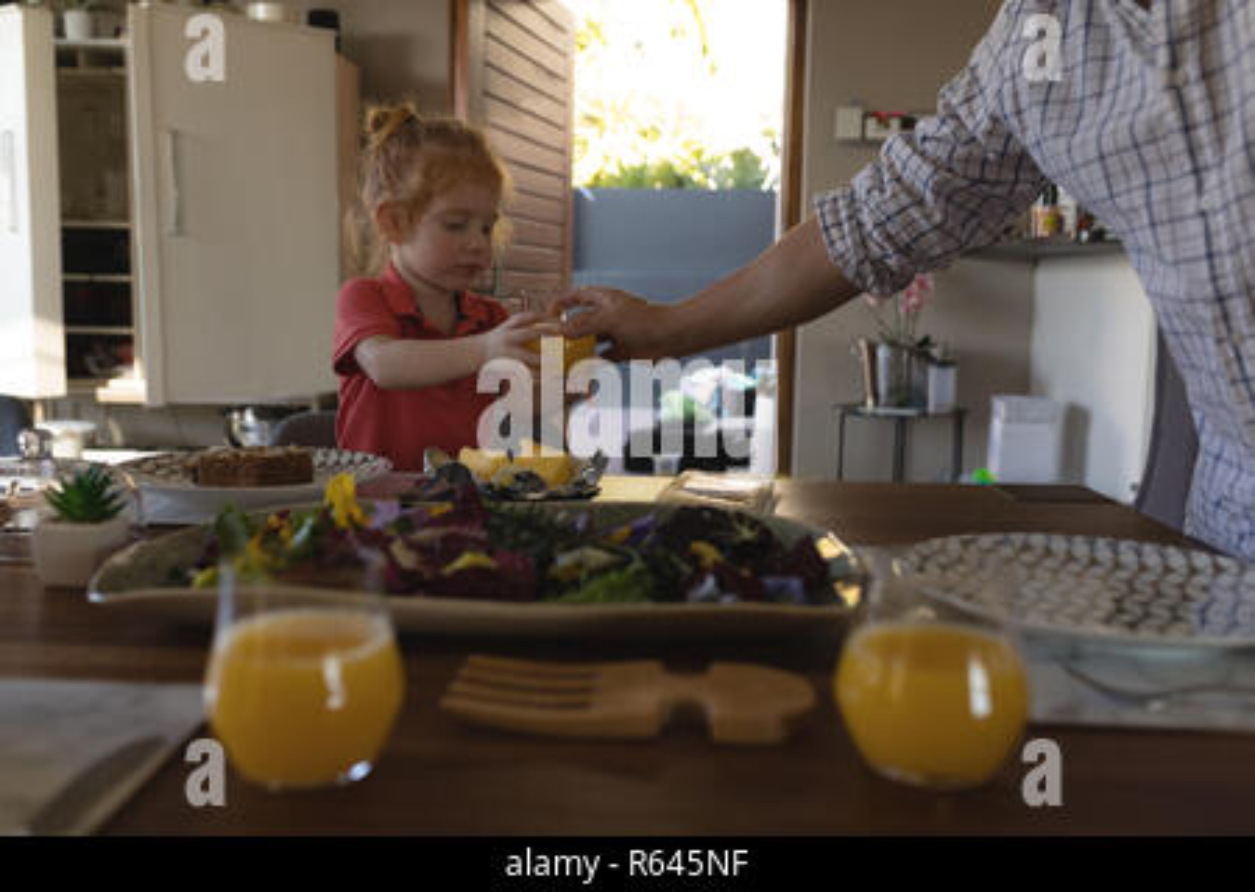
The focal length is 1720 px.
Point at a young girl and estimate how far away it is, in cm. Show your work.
Location: (425, 294)
Edge pixels: (411, 469), (436, 121)
Size in the image = √((436 - 411)² + (469 - 121)²) = 349 px
Real size ≈ 46.5 cm
Depth = focal length × real size / size in the image = 1720 × 46.5 / 349 = 229.2 cm
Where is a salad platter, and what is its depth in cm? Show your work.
Location: (508, 564)
Edge pixels: (112, 558), (860, 575)
Size in the image = √((860 - 112)² + (575 - 558)²) = 748 px
Real size ≈ 46.2 cm
Depth = focal length × real size / size in the image = 1720 × 46.2 / 748 = 106.2 cm
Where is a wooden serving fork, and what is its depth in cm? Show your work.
Location: (626, 698)
Edge pixels: (444, 695), (812, 703)
Size in the image = √((812 - 444)² + (703 - 695)²) = 368 px
Real size ≈ 19.4 cm
Depth = focal length × real size / size in the image = 1720 × 19.4 / 368 = 90.7 cm
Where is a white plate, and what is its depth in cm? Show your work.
Location: (210, 500)
Edge pixels: (140, 494), (391, 466)
Size in the image = √((391 - 140)² + (494 - 466)²) = 253 px
Real size ≈ 22.0 cm
Depth = focal length × real size / size in the image = 1720 × 22.0 / 253 = 149.6 cm
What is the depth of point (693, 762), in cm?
87.1
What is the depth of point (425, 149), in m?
2.357
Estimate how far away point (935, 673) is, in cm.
85.3
